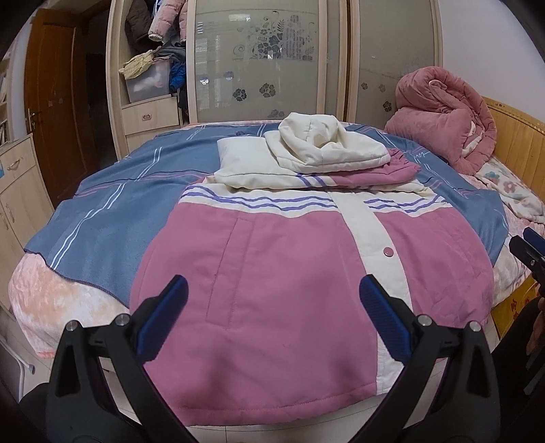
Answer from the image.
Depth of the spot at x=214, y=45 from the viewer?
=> I'd estimate 86.2 cm.
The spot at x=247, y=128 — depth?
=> 76.3 cm, roughly.
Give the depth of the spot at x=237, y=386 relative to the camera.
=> Its depth is about 13.3 cm.
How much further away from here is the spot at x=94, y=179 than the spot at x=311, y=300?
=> 25.4 cm more distance.
